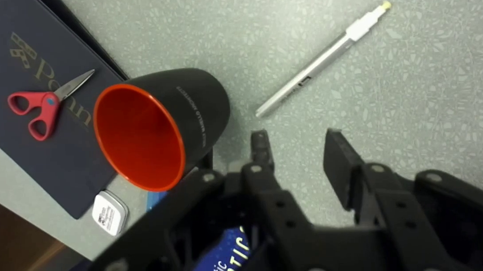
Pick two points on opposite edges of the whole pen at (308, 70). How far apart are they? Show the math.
True size ≈ 13.2 cm
Edge pixels: (256, 116), (389, 2)
Size in pixels = √((389 - 256)² + (116 - 2)²) = 175 px
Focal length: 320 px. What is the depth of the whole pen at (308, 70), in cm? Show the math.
Depth = focal length × true size / size in pixels = 320 × 13.2 / 175 = 24.1 cm
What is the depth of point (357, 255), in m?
0.086
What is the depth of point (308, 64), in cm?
24.5
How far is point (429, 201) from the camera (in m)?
0.115
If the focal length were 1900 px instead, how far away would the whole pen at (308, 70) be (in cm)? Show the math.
Depth = focal length × true size / size in pixels = 1900 × 13.2 / 175 = 143.3 cm
